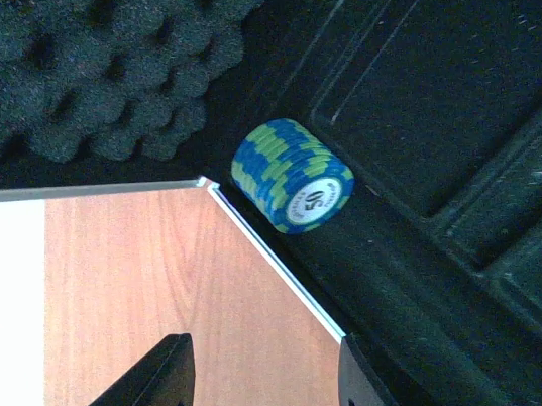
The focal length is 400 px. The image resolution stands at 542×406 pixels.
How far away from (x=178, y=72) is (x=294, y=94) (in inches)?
1.98

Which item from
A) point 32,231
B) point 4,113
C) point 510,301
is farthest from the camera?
point 32,231

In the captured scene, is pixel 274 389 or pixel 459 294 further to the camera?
pixel 274 389

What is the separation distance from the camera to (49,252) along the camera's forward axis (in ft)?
1.164

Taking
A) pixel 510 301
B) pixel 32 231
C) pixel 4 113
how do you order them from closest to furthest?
pixel 4 113
pixel 510 301
pixel 32 231

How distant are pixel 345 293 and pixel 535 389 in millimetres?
70

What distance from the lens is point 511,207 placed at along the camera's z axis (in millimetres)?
138

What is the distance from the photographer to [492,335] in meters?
0.136

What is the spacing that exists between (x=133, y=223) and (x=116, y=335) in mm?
88

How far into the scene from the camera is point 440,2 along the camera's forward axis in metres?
0.152

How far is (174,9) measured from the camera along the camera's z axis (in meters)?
0.131

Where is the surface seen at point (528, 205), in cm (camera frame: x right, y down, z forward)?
(8.8, 0.1, 13.5)

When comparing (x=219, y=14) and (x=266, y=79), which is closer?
(x=219, y=14)

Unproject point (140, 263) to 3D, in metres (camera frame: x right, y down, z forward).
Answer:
(-0.092, 0.043, 0.277)

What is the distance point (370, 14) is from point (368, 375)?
0.142m

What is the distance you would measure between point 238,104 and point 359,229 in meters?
0.075

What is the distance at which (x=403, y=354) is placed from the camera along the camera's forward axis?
0.148 meters

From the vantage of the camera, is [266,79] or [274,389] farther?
[274,389]

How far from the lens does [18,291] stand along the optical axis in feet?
1.163

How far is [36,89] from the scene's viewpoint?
0.111 m

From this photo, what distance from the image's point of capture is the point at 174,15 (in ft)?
0.434

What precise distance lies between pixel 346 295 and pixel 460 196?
59 mm

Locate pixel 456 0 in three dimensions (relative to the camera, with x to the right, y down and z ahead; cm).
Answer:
(6.9, -7.6, 15.0)
